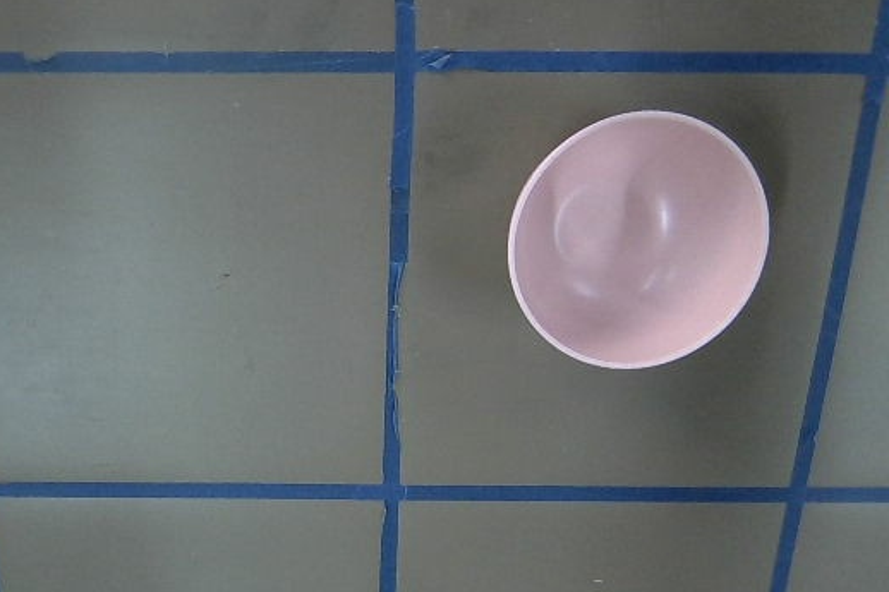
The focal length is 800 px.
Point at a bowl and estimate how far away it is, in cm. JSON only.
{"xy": [639, 239], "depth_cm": 41.2}
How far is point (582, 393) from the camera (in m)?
0.446
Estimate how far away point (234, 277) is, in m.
0.427
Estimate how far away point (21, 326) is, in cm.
43.5
